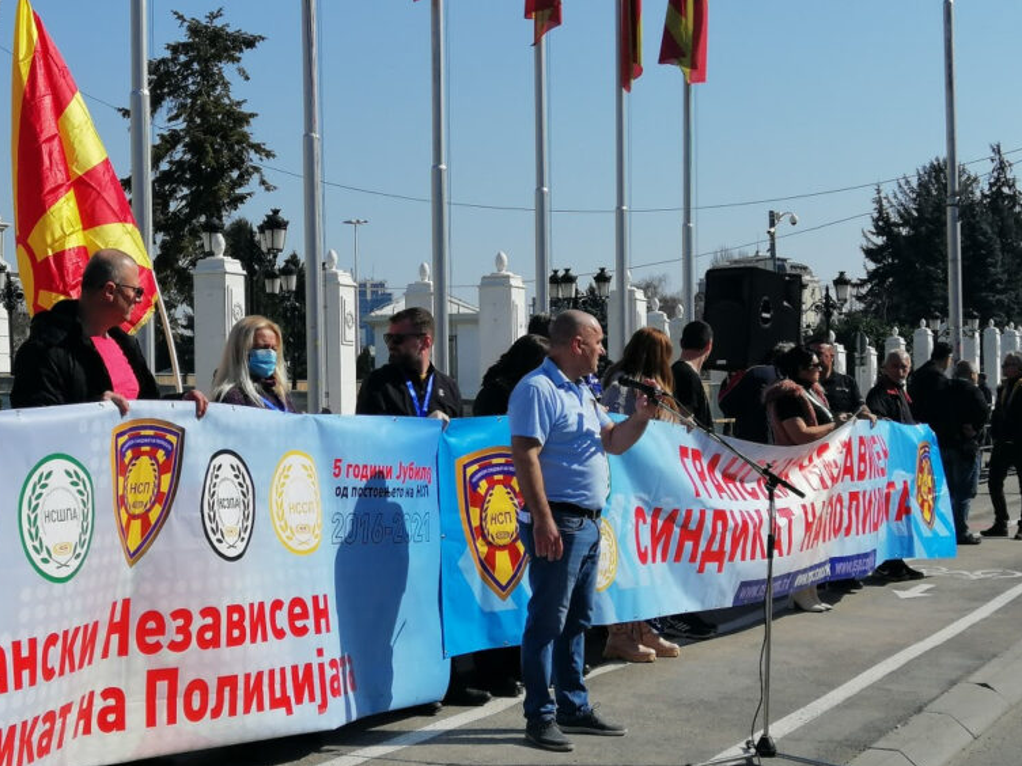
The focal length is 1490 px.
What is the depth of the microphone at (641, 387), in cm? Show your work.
Edge pixels: (618, 377), (661, 401)
True size across the view ≈ 21.6 cm
Size in the image = √((661 − 618)² + (401 − 377)²) = 49 px
Depth = focal length × true size / size in the image = 1490 × 21.6 / 49 = 656.8 cm
